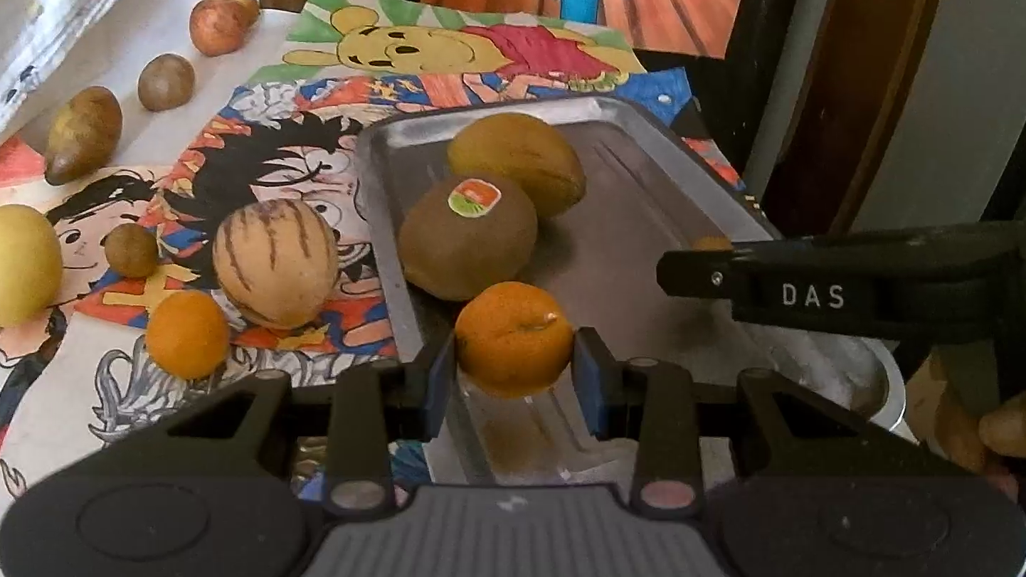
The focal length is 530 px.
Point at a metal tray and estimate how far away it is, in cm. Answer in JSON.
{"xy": [652, 196], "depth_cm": 30.6}
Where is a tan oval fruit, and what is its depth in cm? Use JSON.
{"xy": [273, 251], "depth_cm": 17.7}
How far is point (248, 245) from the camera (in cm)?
17.6
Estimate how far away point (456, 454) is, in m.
0.15
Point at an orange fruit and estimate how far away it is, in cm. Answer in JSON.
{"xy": [514, 334], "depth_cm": 14.6}
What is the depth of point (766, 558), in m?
0.04
